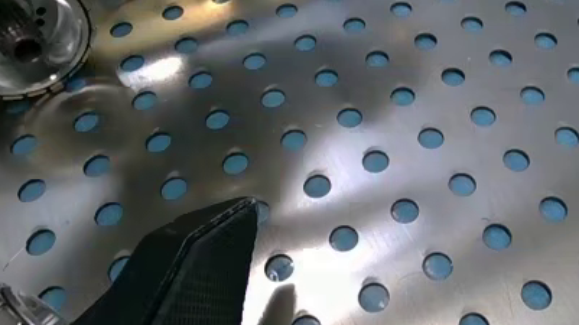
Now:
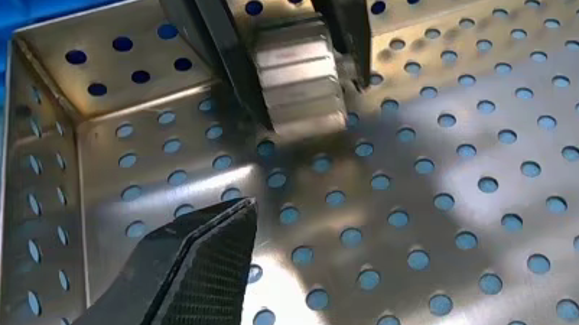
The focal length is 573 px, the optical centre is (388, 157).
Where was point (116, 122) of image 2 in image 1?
hidden
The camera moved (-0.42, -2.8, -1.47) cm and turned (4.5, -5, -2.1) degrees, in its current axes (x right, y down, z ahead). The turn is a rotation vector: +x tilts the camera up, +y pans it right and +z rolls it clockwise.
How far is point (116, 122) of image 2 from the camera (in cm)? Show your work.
In image 1: hidden, so can't triangulate
Depth by eye ≈ 19.9 cm
